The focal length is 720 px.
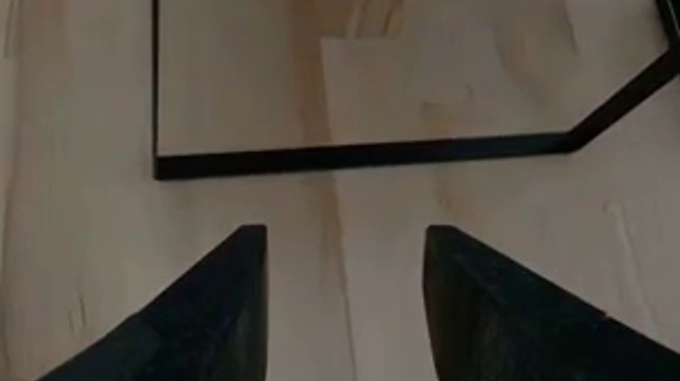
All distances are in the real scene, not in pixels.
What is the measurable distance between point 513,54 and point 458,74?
1.39 inches

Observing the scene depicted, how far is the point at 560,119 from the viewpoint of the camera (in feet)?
1.21

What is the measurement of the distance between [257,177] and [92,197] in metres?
0.07

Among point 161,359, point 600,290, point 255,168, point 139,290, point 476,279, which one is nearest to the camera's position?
point 161,359

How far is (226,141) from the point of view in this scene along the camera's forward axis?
32.0 cm

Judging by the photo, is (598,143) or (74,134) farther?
(598,143)

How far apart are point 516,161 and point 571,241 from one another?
4.5cm

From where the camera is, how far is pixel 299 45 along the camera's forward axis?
1.134 feet

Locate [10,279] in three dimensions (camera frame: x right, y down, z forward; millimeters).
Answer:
(-130, 35, 279)

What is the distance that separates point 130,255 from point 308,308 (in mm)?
77

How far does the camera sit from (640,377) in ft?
0.22

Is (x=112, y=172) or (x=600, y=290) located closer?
(x=112, y=172)

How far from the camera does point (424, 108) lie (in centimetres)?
35.1

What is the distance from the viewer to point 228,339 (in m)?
0.07

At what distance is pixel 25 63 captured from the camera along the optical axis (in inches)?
12.13

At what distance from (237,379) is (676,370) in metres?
0.04

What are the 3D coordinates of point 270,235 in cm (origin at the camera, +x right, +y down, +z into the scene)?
(-3.0, 1.9, 31.2)

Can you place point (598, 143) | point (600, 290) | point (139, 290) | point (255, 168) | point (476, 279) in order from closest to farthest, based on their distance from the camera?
point (476, 279)
point (139, 290)
point (255, 168)
point (600, 290)
point (598, 143)

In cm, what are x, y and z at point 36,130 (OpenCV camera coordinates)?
(-13.0, -2.6, 30.0)

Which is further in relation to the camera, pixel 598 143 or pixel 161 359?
pixel 598 143

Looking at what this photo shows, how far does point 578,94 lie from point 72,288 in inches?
10.30

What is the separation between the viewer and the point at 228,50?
1.100 feet

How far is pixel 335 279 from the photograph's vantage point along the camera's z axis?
312 mm
